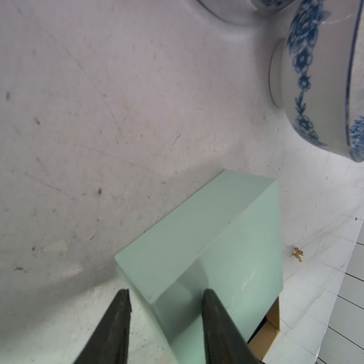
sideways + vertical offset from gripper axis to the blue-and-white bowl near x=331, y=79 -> Along its own axes, the gripper should go toward the blue-and-white bowl near x=331, y=79 by 8.5 centimeters right and 8.5 centimeters up.
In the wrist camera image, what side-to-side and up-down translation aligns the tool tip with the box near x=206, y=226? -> Before approaching the box near x=206, y=226, the arm must first move 2.4 centimeters right and 2.6 centimeters up.
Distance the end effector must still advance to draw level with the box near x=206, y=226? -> The approach depth from the fingertips to the box near x=206, y=226 is about 1.6 centimeters.
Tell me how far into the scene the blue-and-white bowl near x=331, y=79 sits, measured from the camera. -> The blue-and-white bowl near x=331, y=79 lies at roughly 9.8 centimeters from the camera.
